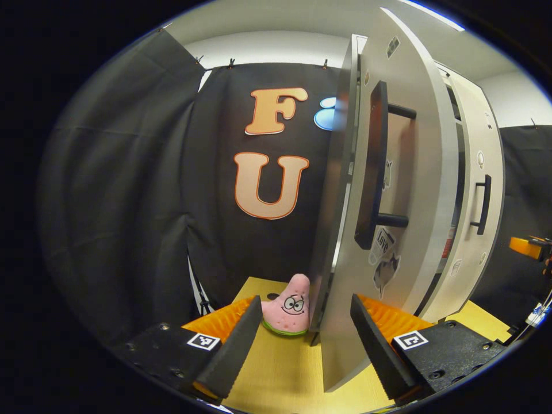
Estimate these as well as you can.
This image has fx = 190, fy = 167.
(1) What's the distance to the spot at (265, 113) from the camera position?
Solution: approximately 0.729 m
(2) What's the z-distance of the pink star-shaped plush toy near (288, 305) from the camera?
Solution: approximately 0.424 m
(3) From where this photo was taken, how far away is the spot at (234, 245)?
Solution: approximately 0.816 m
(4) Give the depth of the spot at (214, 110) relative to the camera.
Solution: approximately 0.756 m
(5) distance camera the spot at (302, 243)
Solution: approximately 0.768 m
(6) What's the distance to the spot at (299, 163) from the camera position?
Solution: approximately 0.725 m
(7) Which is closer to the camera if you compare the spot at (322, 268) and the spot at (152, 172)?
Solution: the spot at (322, 268)
